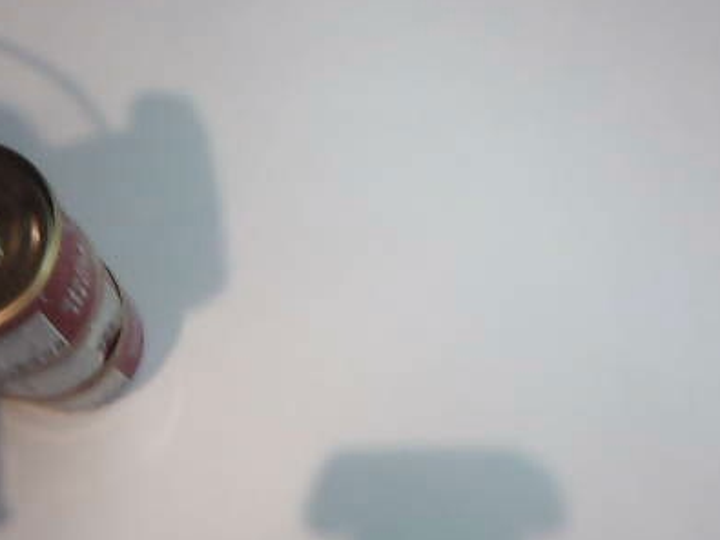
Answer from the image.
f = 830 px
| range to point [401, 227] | 0.326 metres. |
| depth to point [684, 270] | 0.329 metres. |
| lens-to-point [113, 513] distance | 0.290 metres. |
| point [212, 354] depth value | 0.308 metres. |
